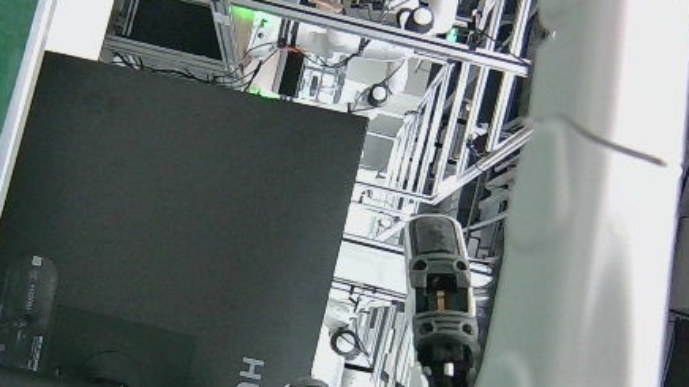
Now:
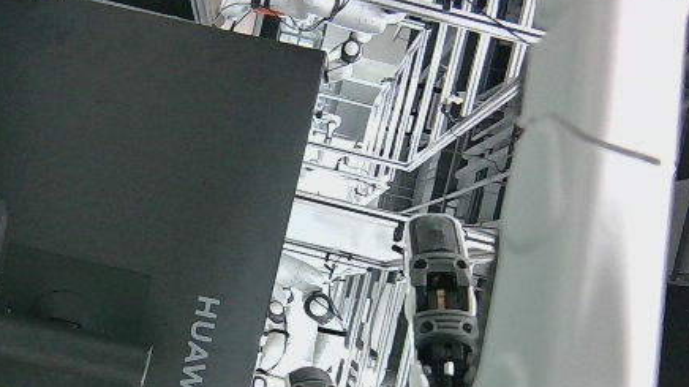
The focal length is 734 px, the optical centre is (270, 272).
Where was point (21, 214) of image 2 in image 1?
[70, 276]
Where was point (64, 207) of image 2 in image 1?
[111, 269]
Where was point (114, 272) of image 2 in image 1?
[160, 333]
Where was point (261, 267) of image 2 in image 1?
[305, 329]
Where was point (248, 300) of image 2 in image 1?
[292, 362]
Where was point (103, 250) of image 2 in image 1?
[150, 311]
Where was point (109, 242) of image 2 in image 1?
[156, 304]
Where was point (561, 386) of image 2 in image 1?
on the gripper
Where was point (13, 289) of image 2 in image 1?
[61, 350]
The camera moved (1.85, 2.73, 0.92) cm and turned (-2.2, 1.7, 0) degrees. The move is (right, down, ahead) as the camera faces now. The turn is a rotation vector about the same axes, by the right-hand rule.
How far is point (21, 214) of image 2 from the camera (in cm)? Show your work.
Match in image 1: (70, 276)
Lens distortion: small
Without the rotation = (70, 276) rotated by (2.2, -1.7, 0) degrees = (46, 248)
Shift in y = 248 - 214 = 34 px
Pixels from centre = 248 - 272 = -24 px
Depth = (focal length × move down - pixels from centre × move ahead) / shift = (734 × 2.73 - (-24) × 0.92) / 34 = (2003.82 - (-22.08)) / 34 = 2025.9 / 34 = 59.6 cm
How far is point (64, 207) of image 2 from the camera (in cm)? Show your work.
Match in image 1: (111, 269)
Lens distortion: small
Without the rotation = (111, 269) rotated by (2.2, -1.7, 0) degrees = (88, 241)
Shift in y = 241 - 207 = 34 px
Pixels from centre = 241 - 272 = -31 px
Depth = (focal length × move down - pixels from centre × move ahead) / shift = (734 × 2.73 - (-31) × 0.92) / 34 = (2003.82 - (-28.52)) / 34 = 2032.34 / 34 = 59.8 cm
